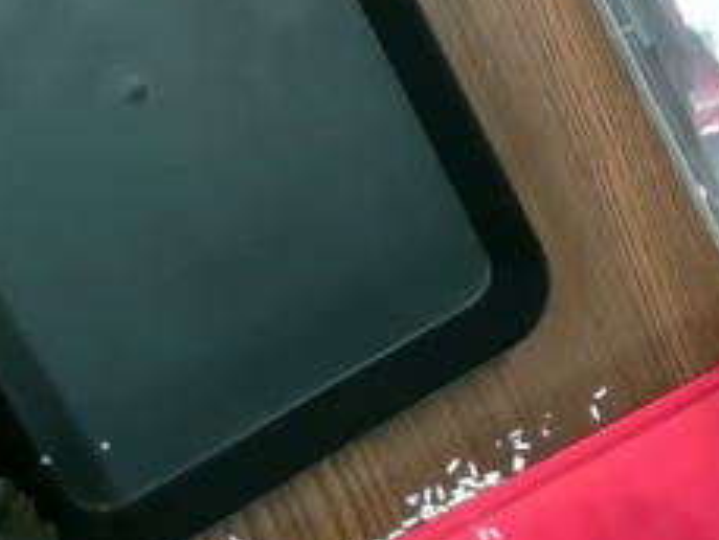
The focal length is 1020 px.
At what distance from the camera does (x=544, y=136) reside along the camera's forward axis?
15.10 inches

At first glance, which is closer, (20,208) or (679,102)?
(20,208)

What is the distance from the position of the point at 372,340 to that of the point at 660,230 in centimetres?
12.2

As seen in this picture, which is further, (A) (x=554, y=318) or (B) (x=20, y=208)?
(A) (x=554, y=318)

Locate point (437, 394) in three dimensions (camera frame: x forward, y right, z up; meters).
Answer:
(0.387, 0.030, -0.046)

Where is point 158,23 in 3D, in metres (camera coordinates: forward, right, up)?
(0.359, -0.067, 0.084)

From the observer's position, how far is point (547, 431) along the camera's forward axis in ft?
1.30

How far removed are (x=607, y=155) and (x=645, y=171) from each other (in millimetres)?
17

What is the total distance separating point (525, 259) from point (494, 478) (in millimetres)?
85

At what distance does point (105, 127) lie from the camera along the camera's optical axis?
1.180 ft

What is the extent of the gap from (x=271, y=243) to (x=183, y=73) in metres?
0.07

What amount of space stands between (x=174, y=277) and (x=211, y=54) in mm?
78

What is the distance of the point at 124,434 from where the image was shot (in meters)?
0.37

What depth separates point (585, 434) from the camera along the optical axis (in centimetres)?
39.8

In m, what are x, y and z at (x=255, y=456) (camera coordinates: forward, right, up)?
(0.376, -0.034, -0.065)

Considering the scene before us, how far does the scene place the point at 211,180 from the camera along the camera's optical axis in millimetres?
367

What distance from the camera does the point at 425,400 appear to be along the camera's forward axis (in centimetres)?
38.7

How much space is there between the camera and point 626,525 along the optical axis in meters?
0.40

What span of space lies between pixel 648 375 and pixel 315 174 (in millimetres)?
154

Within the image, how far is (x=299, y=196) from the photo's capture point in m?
0.37
